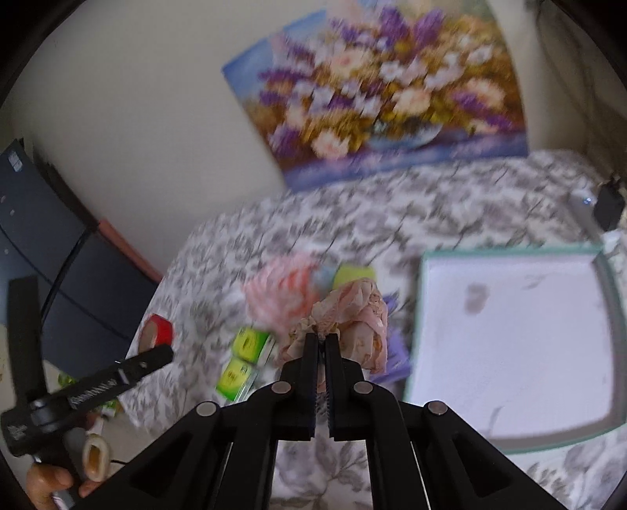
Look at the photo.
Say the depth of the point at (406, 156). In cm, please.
44.2
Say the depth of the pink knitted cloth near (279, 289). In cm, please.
29.2
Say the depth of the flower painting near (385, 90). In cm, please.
35.0
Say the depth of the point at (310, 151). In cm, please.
50.6
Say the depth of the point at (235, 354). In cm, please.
34.9
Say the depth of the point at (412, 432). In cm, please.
6.0
